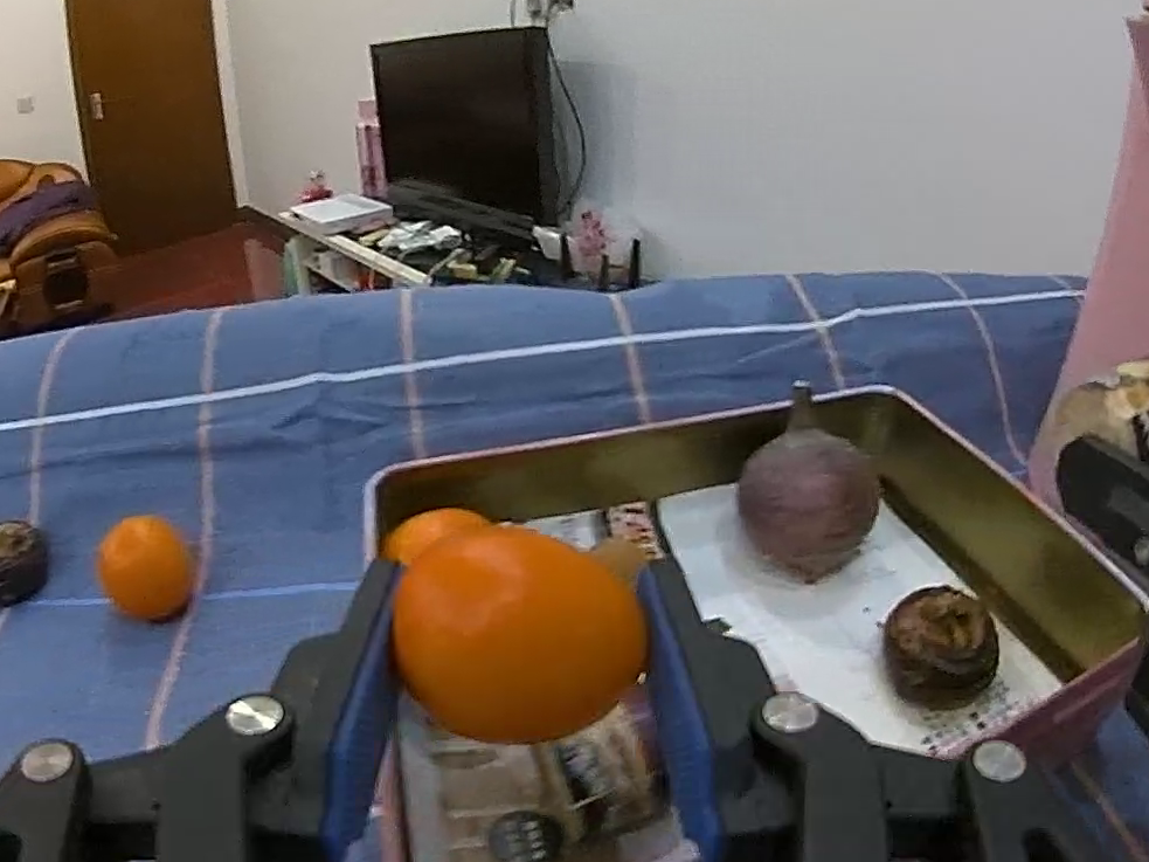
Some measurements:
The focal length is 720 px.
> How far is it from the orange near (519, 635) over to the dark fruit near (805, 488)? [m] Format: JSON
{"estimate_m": 0.150}
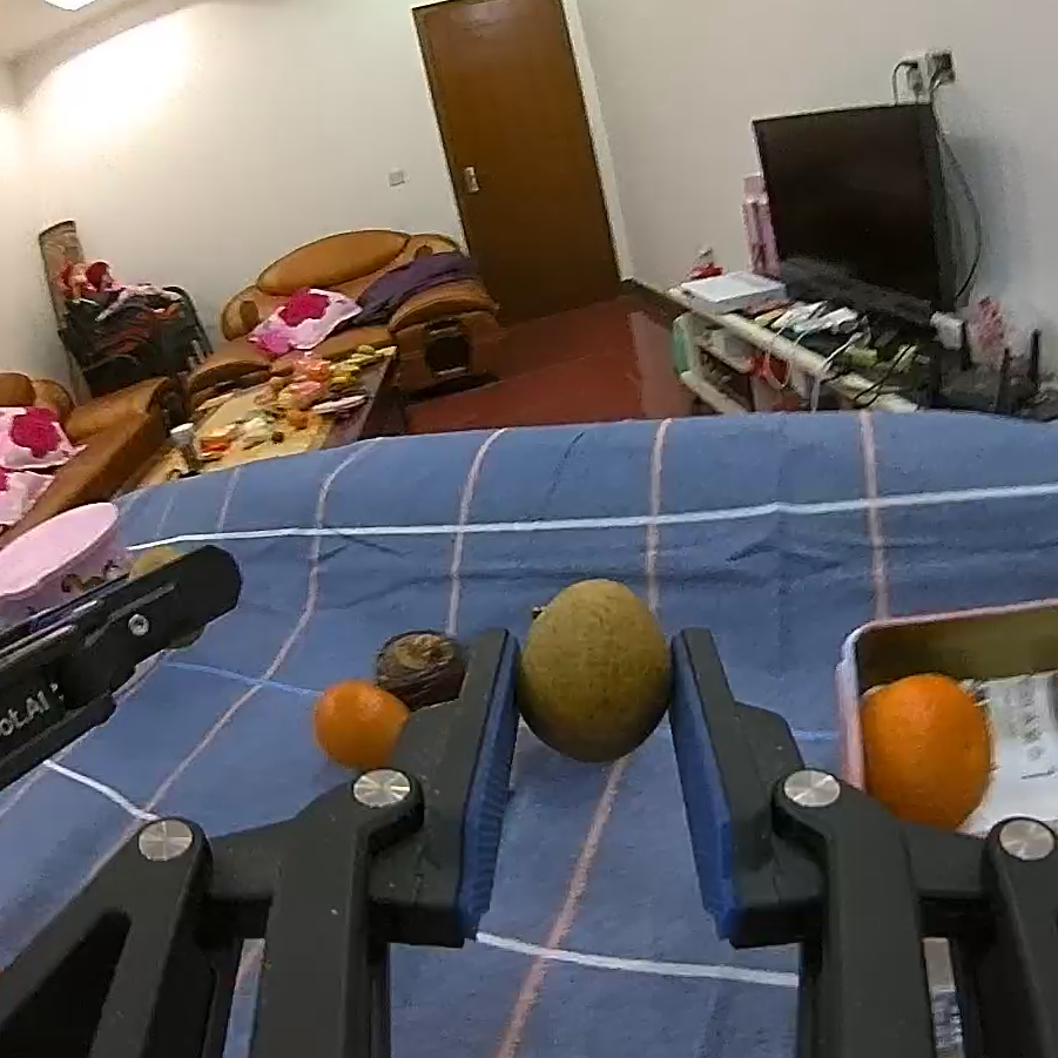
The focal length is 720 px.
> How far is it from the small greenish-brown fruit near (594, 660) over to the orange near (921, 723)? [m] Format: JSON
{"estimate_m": 0.111}
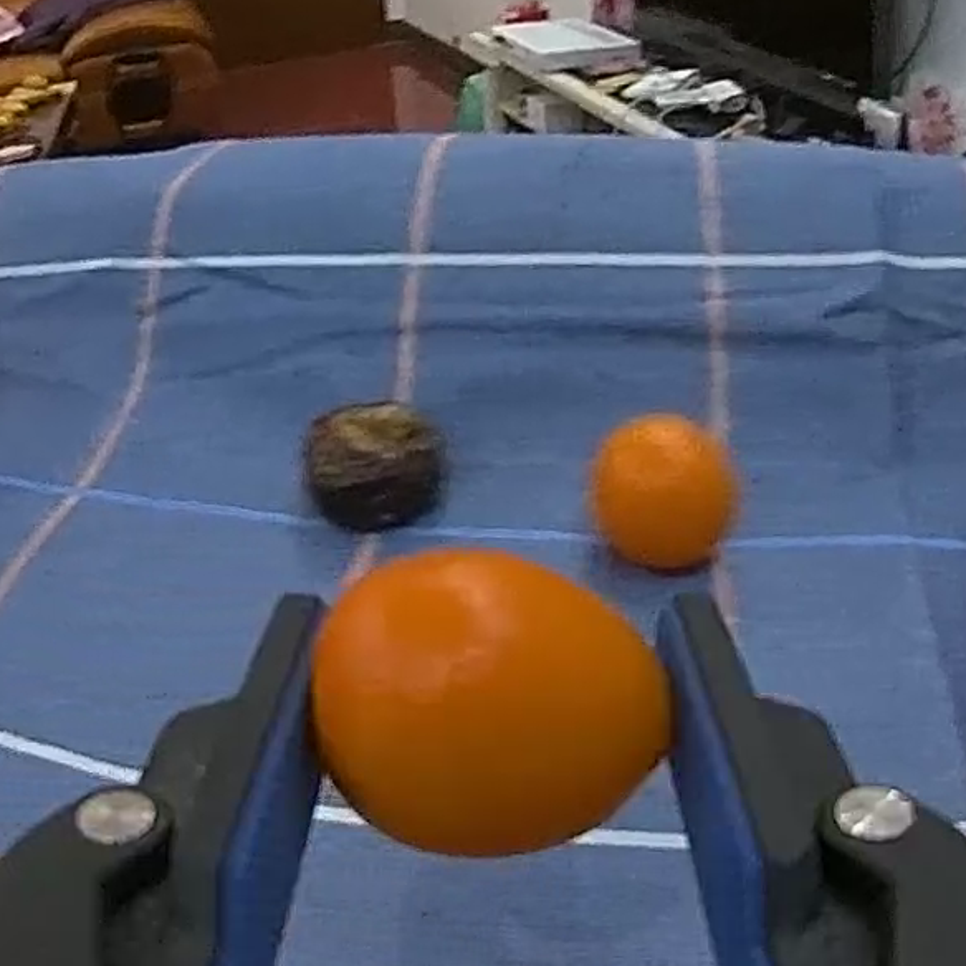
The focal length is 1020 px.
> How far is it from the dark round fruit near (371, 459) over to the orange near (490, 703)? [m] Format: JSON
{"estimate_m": 0.170}
